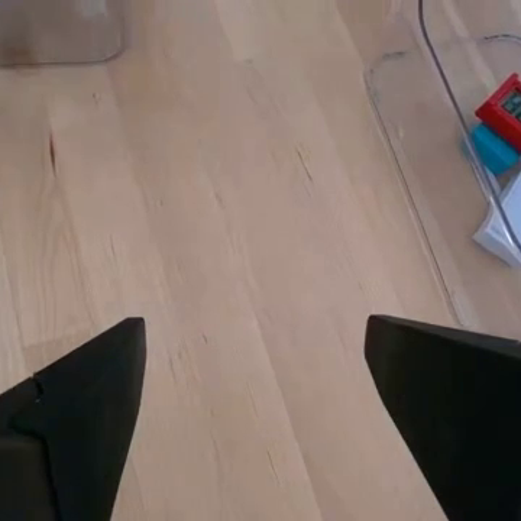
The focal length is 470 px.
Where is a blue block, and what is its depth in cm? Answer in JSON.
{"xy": [498, 154], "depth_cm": 32.2}
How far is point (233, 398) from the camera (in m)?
0.28
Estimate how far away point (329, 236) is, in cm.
31.5
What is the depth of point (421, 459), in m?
0.09
